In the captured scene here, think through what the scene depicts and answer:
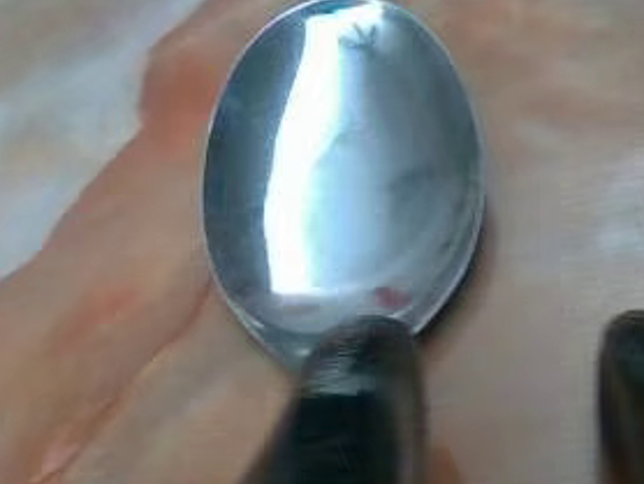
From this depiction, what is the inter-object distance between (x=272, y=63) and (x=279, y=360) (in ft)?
0.18

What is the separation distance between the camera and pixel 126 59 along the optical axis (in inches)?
7.30

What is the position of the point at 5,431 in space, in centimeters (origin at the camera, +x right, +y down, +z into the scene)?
(-4.5, 2.8, 13.6)

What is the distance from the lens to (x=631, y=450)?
0.10 metres

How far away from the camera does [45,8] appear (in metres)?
0.20

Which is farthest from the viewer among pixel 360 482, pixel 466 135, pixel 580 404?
pixel 466 135

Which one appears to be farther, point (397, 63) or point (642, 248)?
point (397, 63)

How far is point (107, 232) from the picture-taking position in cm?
15.6

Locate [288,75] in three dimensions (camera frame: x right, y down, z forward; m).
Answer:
(-0.005, -0.028, 0.156)

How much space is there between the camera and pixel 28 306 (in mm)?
151

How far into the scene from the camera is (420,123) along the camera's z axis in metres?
0.15

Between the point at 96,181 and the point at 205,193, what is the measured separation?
1.09 inches

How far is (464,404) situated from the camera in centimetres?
11.8

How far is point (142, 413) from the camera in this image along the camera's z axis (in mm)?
132

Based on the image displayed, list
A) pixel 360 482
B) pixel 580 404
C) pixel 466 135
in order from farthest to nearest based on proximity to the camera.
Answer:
pixel 466 135 > pixel 580 404 > pixel 360 482

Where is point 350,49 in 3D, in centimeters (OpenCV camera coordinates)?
(0.5, -3.2, 15.5)

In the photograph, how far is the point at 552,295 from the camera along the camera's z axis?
125 mm

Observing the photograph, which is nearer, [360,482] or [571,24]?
[360,482]

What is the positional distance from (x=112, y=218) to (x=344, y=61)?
47mm

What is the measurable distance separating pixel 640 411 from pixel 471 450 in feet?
0.09

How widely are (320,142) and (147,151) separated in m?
0.04

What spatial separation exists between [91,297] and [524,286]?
0.223ft
